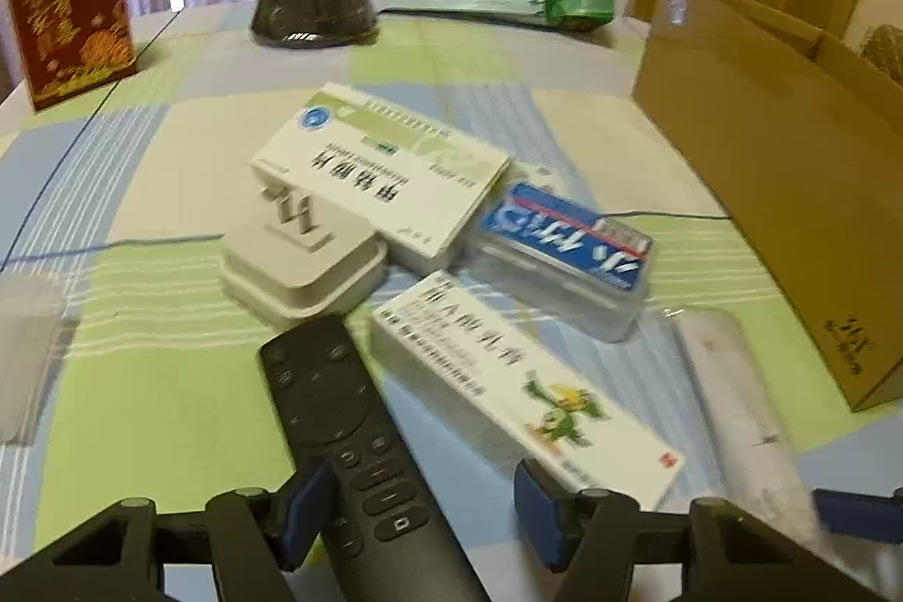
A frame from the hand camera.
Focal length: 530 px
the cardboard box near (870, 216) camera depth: 19.2 cm
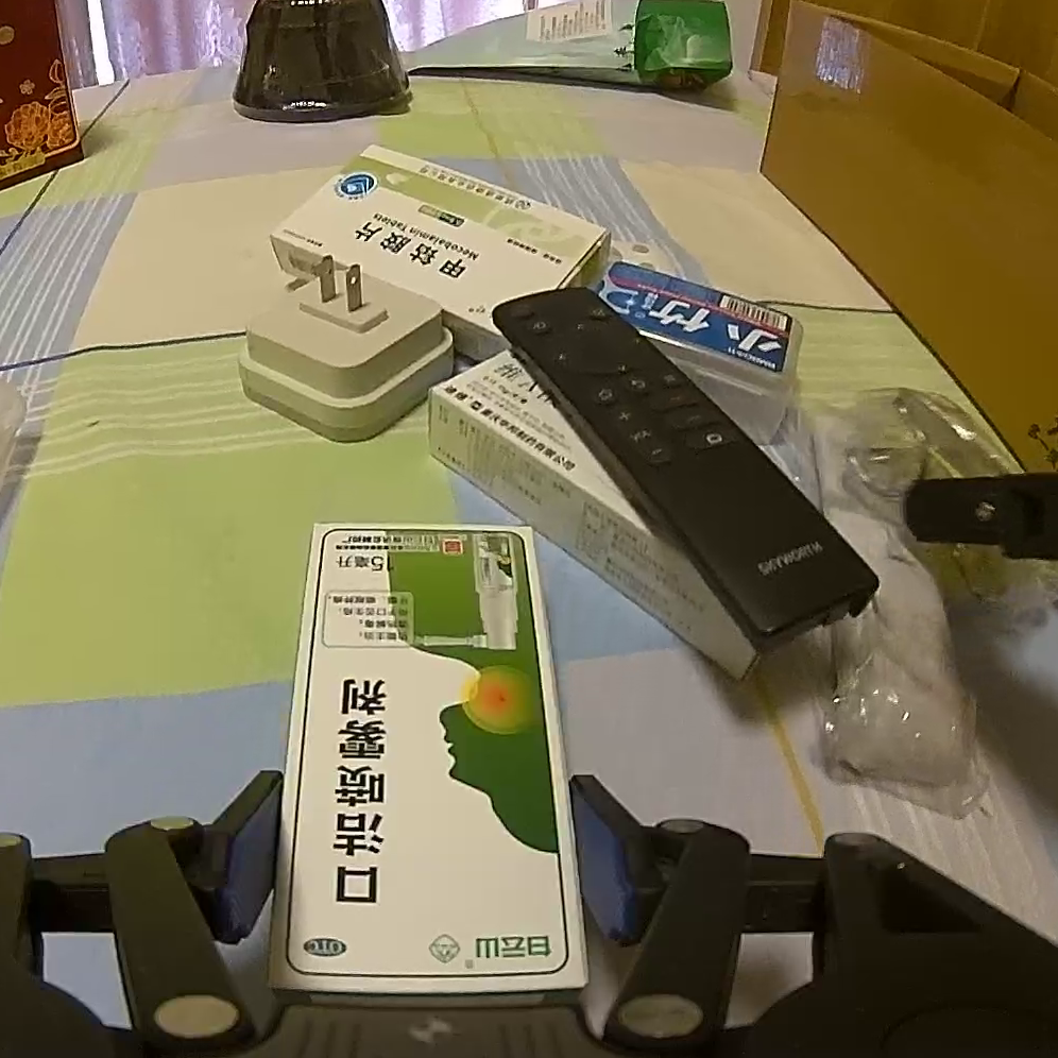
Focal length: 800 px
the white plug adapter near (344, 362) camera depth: 24.7 cm
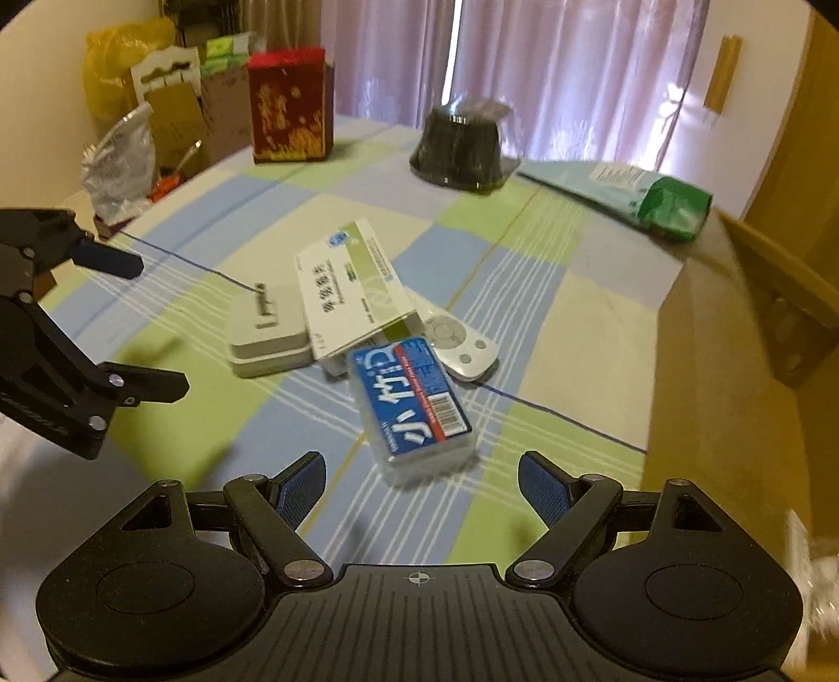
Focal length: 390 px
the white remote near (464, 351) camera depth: 26.1 cm
